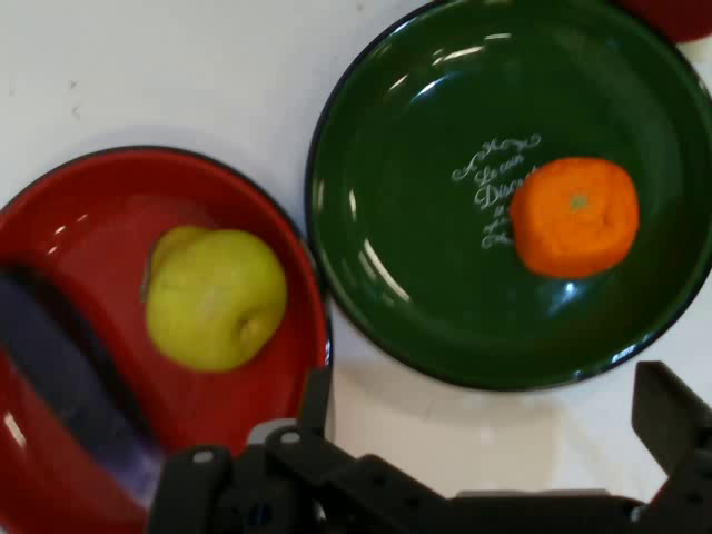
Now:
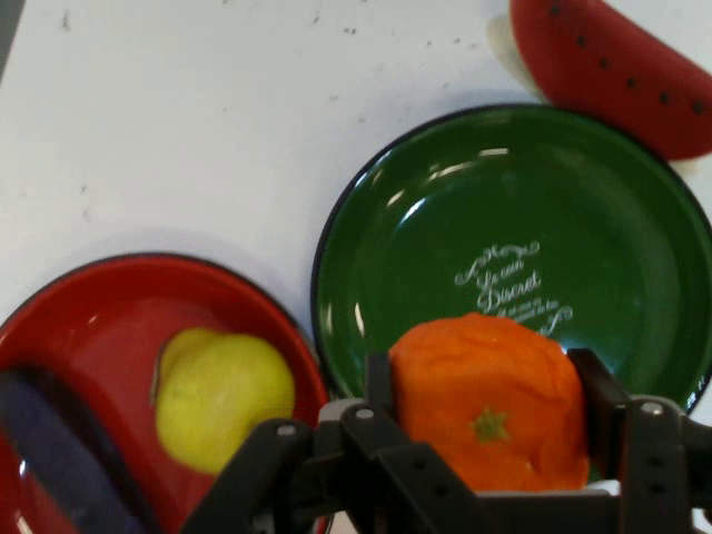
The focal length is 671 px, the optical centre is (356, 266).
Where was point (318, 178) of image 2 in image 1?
[311, 70]
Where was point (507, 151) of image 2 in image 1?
[510, 36]
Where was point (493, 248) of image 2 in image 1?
[493, 142]
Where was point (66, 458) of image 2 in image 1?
[57, 354]
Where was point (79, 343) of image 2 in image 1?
[67, 242]
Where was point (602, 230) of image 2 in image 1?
[607, 120]
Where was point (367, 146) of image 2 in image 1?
[363, 34]
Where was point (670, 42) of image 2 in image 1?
out of view
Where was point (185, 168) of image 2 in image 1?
[171, 60]
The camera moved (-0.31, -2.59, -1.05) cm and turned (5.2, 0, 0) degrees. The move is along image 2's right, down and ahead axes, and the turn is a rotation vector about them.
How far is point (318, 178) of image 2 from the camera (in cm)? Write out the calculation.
In image 1: (311, 70)
Lens distortion: small
With the camera's turn undone = (311, 70) rotated by (-5.2, 0, 0) degrees = (312, 135)
Shift in y = 135 − 178 = -43 px
Pixels from centre = 135 − 266 = -131 px
Depth = (focal length × move down − pixels from centre × move ahead) / shift = (671 × (-2.59) − (-131) × (-1.05)) / (-43) = (-1737.89 − 137.55) / (-43) = -1875.44 / (-43) = 43.6 cm
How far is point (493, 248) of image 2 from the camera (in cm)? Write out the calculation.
In image 1: (493, 142)
Lens distortion: small
With the camera's turn undone = (493, 142) rotated by (-5.2, 0, 0) degrees = (491, 204)
Shift in y = 204 − 248 = -44 px
Pixels from centre = 204 − 266 = -62 px
Depth = (focal length × move down − pixels from centre × move ahead) / shift = (671 × (-2.59) − (-62) × (-1.05)) / (-44) = (-1737.89 − 65.1) / (-44) = -1802.99 / (-44) = 41.0 cm
